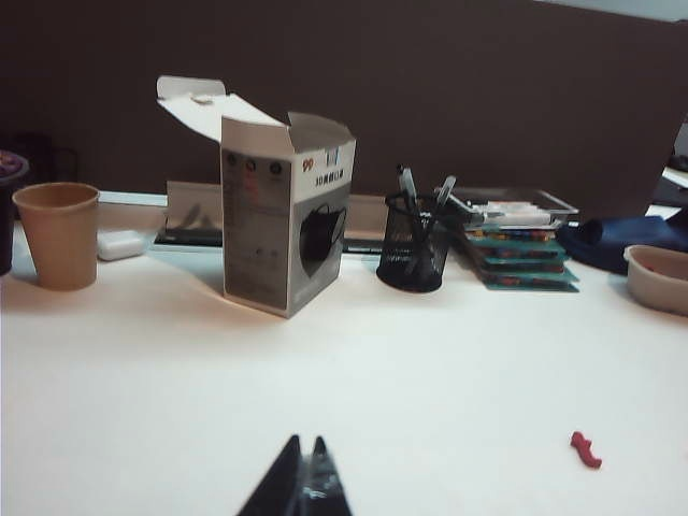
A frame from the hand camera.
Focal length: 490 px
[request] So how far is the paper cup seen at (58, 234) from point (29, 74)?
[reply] 299 mm
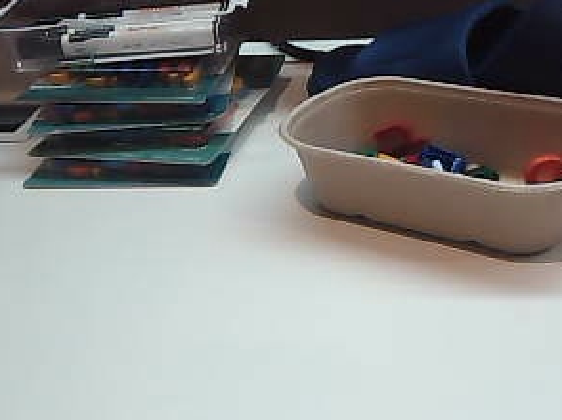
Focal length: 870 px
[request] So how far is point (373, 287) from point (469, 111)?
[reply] 151 mm
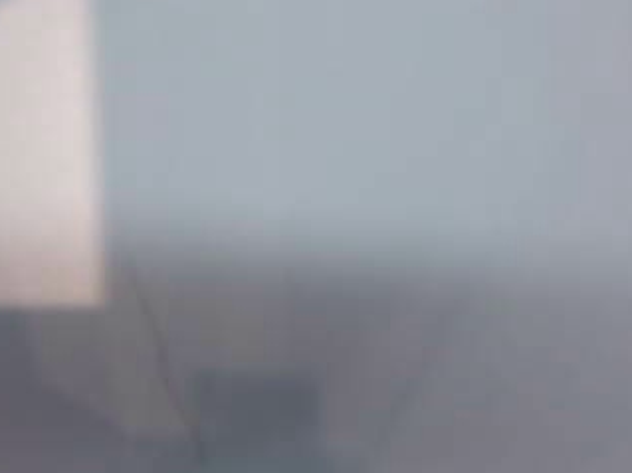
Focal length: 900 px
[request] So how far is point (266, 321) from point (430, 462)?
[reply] 25 mm
